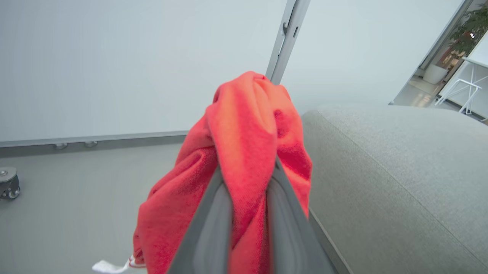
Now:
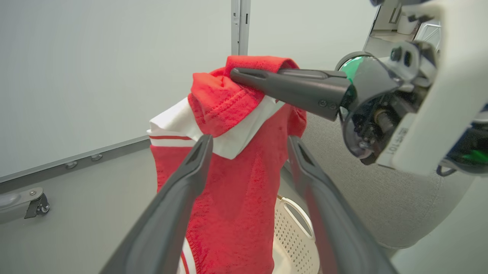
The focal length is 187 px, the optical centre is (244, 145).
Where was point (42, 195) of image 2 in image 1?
[15, 177]
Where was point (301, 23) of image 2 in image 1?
[348, 51]
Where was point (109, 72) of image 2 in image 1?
[129, 54]
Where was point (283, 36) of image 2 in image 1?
[326, 60]
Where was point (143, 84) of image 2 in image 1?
[163, 76]
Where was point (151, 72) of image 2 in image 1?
[176, 65]
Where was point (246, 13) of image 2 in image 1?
[296, 26]
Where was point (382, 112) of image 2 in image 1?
moved
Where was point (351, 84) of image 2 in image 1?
moved
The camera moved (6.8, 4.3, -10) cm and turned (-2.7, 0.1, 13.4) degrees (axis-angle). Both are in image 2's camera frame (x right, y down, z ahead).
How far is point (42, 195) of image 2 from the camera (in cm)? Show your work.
Same point in image 1: (15, 177)
Lens distortion: too large to triangulate
Depth ≈ 56.1 cm
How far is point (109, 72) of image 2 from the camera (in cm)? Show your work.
Same point in image 1: (129, 54)
Lens distortion: small
Corrected for the turn = (129, 54) rotated by (2.7, -0.1, -13.4) degrees = (107, 73)
Disparity in x = 107 - 109 = -2 px, too small to triangulate
Depth ≈ 59.2 cm
